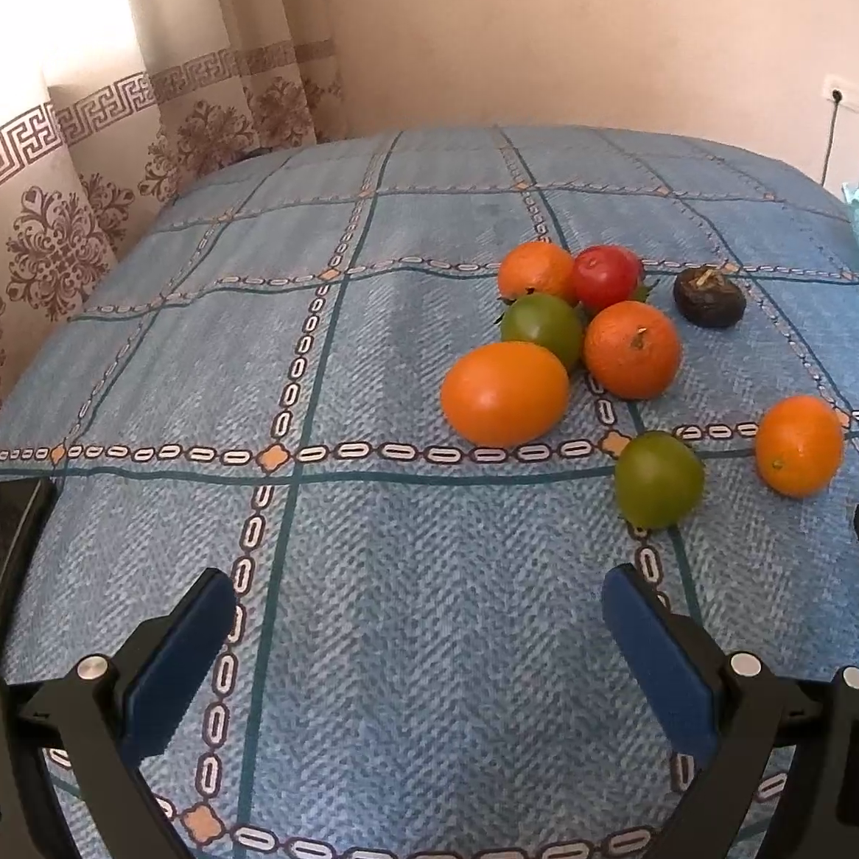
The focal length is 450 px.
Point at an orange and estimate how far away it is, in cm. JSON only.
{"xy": [502, 395], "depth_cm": 14.2}
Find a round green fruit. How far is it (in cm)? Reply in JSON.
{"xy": [657, 471], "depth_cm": 11.9}
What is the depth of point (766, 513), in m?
0.125
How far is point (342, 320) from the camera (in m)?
0.214
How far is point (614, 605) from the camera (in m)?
0.100
